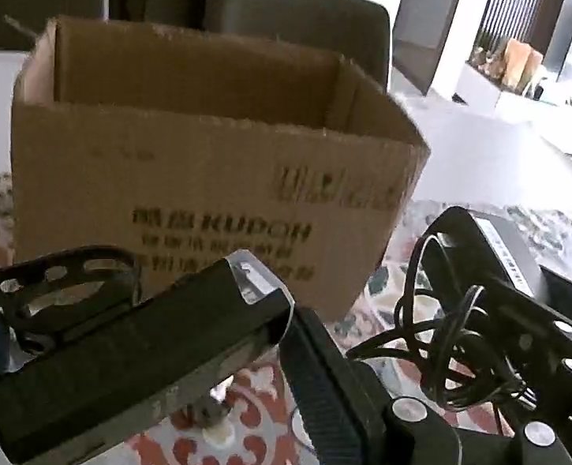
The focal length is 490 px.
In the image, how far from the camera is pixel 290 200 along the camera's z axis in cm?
26.7

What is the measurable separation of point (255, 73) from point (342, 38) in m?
0.590

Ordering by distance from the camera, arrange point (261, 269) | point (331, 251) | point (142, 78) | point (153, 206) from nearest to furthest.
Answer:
point (261, 269)
point (153, 206)
point (331, 251)
point (142, 78)

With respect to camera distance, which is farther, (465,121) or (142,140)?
(465,121)

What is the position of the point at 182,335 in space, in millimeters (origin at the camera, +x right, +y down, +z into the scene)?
(-21, 22, 100)

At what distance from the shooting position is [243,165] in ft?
0.799

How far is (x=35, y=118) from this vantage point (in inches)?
7.84

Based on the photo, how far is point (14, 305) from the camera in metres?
0.101

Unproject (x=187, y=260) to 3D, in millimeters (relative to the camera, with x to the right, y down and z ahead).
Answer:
(-58, 16, 281)

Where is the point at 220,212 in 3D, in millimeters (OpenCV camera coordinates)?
(-35, -11, 261)

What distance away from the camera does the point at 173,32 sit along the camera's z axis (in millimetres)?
324

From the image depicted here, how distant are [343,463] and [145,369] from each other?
1.72 inches

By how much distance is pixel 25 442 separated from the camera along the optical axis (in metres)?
0.078

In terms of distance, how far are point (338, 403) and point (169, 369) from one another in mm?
35

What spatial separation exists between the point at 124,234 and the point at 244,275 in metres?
0.166

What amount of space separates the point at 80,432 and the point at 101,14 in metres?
0.679

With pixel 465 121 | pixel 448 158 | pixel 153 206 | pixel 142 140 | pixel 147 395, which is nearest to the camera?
pixel 147 395

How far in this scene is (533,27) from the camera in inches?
104.69

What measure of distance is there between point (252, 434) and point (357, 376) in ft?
0.677

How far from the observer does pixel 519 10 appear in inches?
100.83

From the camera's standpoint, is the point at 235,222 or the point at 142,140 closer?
the point at 142,140

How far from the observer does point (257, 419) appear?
0.285 metres

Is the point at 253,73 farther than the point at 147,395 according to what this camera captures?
Yes
